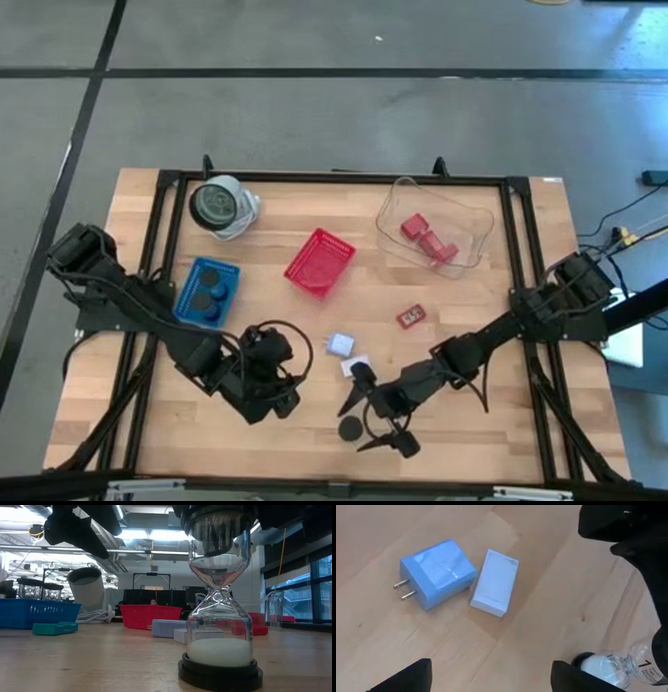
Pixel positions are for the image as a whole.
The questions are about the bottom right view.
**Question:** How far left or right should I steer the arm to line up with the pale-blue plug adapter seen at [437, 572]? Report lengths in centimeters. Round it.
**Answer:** 4 centimeters left.

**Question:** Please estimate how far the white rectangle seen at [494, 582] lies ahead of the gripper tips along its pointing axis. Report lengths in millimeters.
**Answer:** About 158 millimeters.

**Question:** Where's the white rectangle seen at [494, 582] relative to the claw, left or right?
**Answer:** Right.

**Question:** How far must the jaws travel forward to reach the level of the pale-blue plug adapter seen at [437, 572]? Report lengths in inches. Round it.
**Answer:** About 5 inches.

